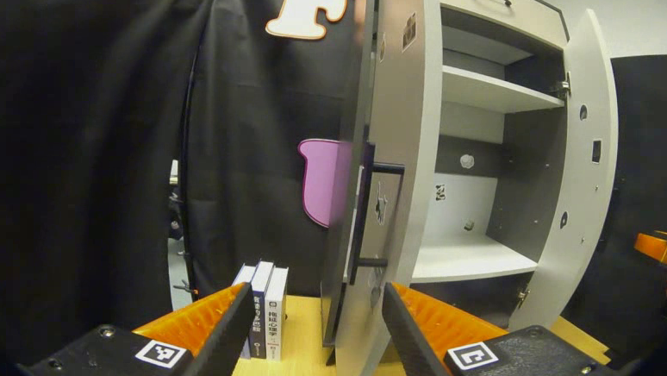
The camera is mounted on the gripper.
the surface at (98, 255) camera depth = 453 millimeters
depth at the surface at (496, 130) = 712 millimeters
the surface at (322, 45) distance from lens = 672 millimeters
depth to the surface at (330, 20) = 648 millimeters
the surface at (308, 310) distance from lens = 810 millimeters
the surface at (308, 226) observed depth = 810 millimeters
